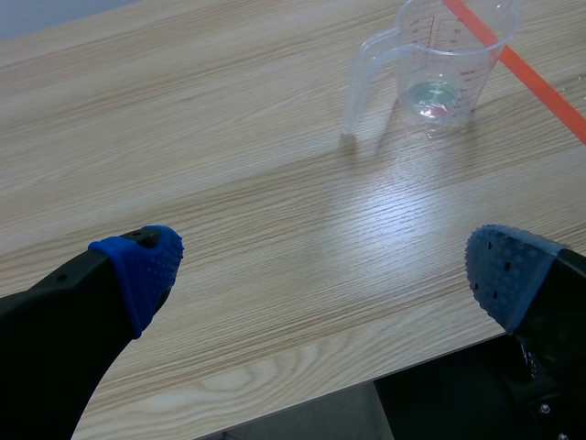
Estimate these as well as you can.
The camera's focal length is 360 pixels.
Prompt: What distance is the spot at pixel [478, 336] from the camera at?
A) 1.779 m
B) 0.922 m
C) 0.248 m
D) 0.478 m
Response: C

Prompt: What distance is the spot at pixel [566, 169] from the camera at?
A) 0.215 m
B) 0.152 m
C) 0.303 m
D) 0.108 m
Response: C

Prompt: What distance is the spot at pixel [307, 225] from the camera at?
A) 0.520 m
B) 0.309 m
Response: B

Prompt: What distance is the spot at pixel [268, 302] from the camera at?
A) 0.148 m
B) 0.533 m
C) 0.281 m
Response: C

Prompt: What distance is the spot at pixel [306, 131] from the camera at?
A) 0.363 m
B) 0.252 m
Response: A

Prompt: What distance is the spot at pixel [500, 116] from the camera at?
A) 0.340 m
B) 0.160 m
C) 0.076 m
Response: A

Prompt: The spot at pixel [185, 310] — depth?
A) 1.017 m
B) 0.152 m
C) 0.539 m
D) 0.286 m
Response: D

